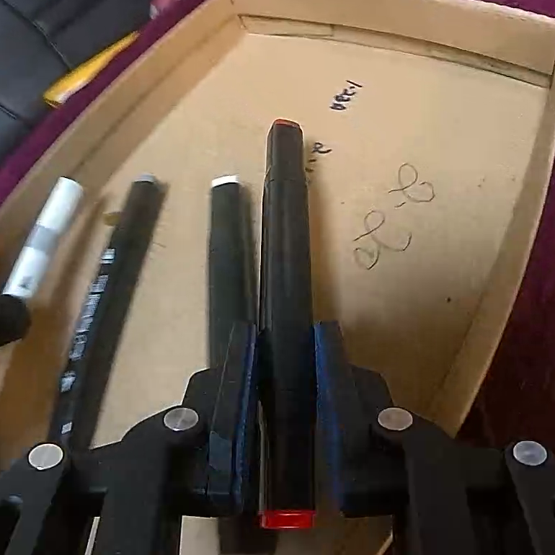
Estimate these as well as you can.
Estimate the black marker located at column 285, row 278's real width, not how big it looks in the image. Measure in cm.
1.5 centimetres
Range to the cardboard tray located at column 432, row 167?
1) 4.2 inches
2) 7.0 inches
2
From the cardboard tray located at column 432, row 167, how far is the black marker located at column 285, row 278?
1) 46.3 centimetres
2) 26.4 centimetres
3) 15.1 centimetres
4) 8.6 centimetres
4
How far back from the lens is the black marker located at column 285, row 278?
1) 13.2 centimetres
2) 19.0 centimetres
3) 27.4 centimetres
1
